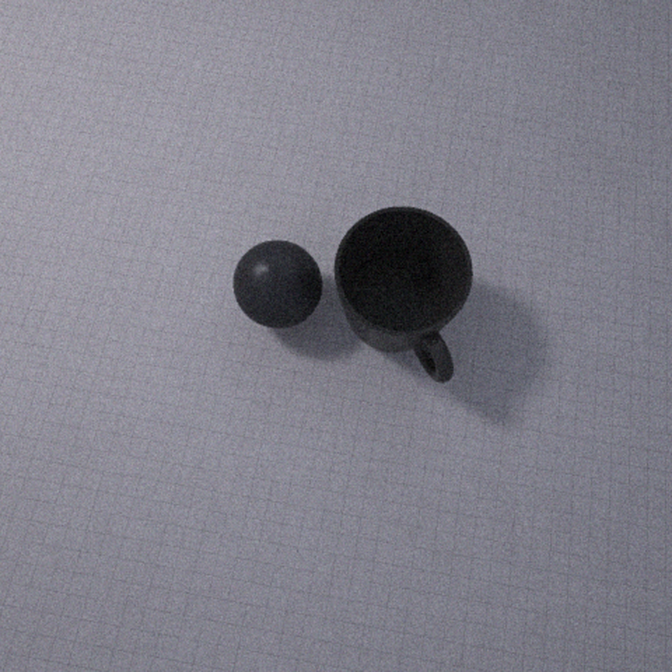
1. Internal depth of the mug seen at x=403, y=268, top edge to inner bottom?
Around 6.0 centimetres.
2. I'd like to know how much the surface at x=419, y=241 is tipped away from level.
Around 86 degrees.
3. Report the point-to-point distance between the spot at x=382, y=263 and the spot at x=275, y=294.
Around 8.9 centimetres.
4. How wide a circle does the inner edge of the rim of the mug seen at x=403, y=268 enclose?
Around 7.3 centimetres.
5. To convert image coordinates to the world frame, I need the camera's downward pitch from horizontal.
Around 76 degrees.
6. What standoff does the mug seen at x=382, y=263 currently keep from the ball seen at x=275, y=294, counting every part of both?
Around 1.1 centimetres.
